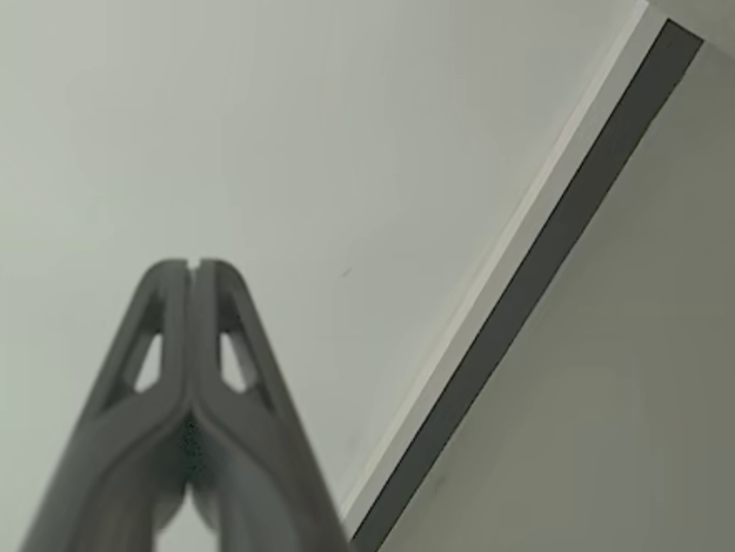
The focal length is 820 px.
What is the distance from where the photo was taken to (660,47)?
28.46 inches

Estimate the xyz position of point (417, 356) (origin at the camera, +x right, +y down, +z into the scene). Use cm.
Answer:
(4.6, 8.0, 85.2)

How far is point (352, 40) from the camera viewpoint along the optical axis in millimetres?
653

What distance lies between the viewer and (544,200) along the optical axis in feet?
2.540

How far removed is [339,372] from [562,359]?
0.210 m

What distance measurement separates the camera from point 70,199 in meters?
0.660

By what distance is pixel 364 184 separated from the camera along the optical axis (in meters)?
0.727

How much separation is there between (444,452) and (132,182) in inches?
18.43

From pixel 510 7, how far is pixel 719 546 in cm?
42.6

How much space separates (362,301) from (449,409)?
17.6 centimetres

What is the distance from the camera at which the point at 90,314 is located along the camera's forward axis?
2.379 ft

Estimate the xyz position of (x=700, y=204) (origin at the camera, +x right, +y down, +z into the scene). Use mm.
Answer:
(260, -59, 705)

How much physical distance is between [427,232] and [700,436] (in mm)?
271

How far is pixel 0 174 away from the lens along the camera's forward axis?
629 mm

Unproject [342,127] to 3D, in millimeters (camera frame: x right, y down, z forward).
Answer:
(-23, -126, 692)

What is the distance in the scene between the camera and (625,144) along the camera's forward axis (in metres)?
0.768

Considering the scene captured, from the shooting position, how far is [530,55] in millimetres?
704

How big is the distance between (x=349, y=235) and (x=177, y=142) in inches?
7.23
